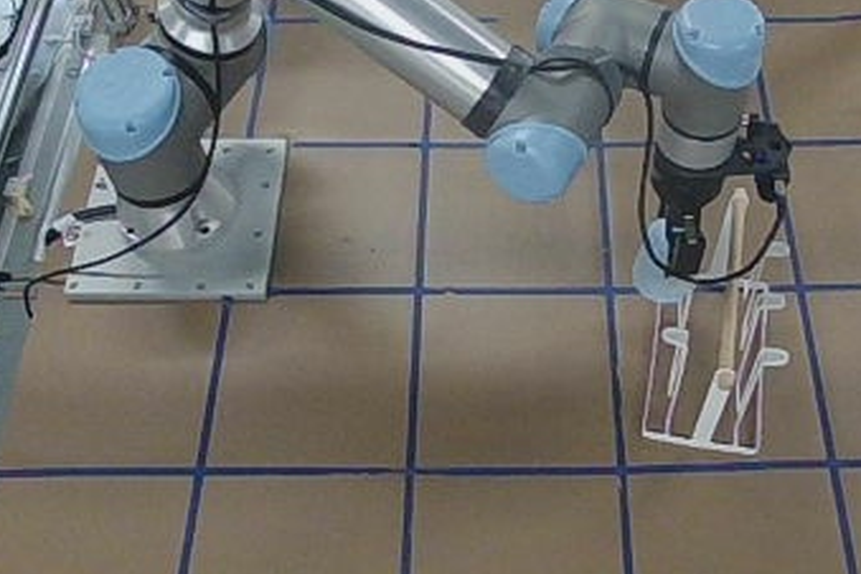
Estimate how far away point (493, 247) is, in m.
1.21
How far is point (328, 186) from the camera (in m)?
1.26
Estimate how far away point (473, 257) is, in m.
1.20
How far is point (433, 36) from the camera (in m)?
0.73
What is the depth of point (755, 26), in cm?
77.1
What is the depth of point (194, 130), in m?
1.09
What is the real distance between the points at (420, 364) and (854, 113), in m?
0.71
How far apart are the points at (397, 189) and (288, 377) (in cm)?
30.5
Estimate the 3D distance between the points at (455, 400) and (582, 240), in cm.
28.0
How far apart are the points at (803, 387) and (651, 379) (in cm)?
18.0
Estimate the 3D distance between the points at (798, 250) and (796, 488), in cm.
32.5
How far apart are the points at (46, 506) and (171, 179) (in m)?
0.40
